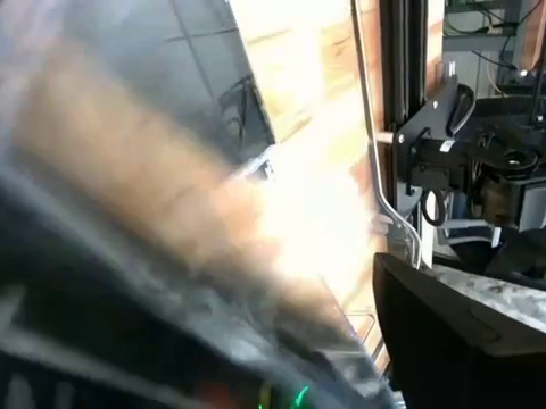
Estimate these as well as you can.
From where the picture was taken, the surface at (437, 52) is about 48 centimetres away.
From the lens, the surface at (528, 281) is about 217 centimetres away.
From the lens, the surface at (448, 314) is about 7 centimetres away.
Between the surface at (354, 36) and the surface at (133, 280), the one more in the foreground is the surface at (133, 280).
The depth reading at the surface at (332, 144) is 32 centimetres.
